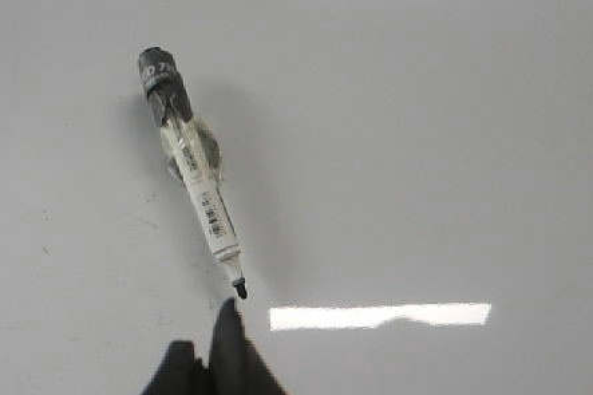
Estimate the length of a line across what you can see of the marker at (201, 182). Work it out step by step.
Physical size: about 13.5 cm
Edge pixels: (157, 48), (240, 298)
Apparent size = sqrt((240 - 157)^2 + (298 - 48)^2) = 263 px
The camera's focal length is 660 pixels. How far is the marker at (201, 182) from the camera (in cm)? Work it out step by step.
Depth = focal length * physical size / apparent size = 660 * 13.5 / 263 = 33.9 cm
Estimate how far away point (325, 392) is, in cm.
32.9
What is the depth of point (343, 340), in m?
0.335
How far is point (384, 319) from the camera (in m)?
0.336
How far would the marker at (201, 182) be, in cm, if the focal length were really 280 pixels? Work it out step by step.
Depth = focal length * physical size / apparent size = 280 * 13.5 / 263 = 14.4 cm
